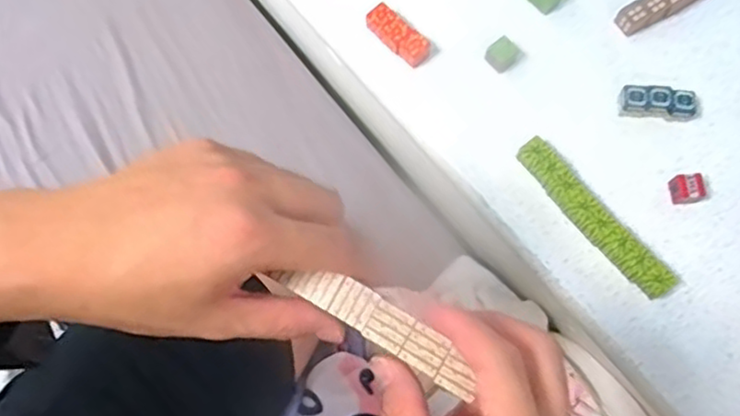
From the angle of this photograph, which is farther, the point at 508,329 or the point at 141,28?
the point at 141,28

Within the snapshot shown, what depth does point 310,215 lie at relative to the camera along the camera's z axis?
12.83 inches

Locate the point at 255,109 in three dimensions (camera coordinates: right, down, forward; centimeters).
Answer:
(-15.6, -13.5, 94.7)

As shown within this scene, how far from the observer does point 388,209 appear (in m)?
0.923

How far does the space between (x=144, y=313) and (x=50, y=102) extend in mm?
724

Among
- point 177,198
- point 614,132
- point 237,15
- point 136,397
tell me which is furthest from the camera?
point 237,15

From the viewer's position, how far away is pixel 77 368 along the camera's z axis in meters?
0.557

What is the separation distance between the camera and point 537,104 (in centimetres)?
61.9

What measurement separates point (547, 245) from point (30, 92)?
0.712m

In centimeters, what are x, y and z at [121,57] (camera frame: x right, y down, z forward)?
(-33.3, -20.1, 93.2)

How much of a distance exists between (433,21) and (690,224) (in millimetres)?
293

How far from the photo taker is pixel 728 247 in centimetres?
57.0

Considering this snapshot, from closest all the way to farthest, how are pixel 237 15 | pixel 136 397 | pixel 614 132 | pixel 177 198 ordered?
pixel 177 198 → pixel 136 397 → pixel 614 132 → pixel 237 15

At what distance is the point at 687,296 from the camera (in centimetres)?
55.7

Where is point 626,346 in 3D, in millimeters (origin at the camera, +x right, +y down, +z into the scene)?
(205, 111, 544)

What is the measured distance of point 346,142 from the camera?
93.8cm

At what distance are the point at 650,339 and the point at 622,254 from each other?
7.2 cm

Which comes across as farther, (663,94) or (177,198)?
(663,94)

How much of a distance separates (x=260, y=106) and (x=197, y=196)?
0.663 metres

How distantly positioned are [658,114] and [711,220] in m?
0.104

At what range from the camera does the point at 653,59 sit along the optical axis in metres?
0.625

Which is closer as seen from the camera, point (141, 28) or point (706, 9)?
point (706, 9)

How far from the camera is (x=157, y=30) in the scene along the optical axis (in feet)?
3.055
